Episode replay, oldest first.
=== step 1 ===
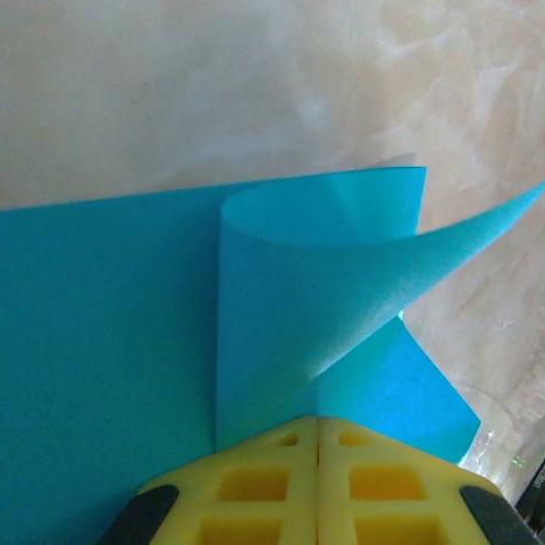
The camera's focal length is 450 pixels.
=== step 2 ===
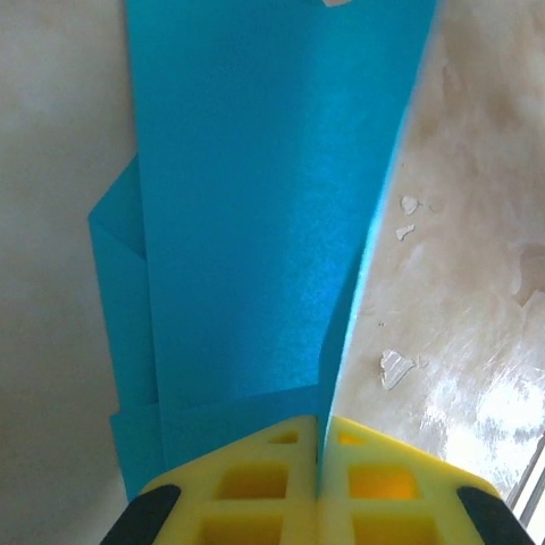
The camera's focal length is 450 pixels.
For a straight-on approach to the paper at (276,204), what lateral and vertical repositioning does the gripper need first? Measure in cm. left 1.1; up 3.6
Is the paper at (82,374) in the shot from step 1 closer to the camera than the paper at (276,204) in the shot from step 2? Yes
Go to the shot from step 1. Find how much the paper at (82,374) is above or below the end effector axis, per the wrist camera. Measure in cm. up 3.8
